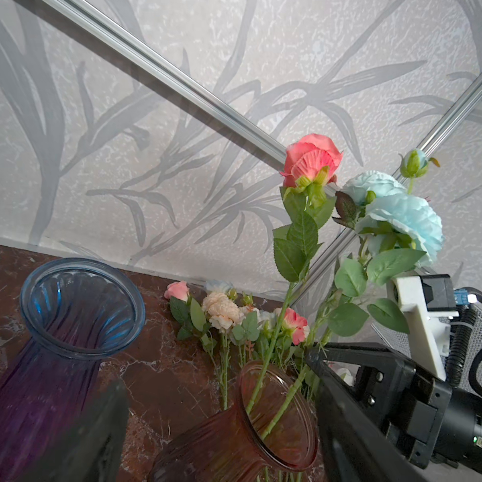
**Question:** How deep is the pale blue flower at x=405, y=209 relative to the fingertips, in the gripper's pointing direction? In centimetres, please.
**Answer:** 16.7 centimetres.

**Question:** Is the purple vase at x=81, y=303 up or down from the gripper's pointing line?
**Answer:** Down.

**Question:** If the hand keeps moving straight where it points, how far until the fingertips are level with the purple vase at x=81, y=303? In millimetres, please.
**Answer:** 152 millimetres.

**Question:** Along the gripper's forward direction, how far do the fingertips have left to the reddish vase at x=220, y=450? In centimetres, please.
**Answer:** 9.5 centimetres.

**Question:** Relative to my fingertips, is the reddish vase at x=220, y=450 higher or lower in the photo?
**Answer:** Lower.

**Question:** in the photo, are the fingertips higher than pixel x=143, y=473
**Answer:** Yes.

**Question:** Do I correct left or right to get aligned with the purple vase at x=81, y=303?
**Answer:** Left.

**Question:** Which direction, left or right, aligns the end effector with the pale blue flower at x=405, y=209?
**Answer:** Right.

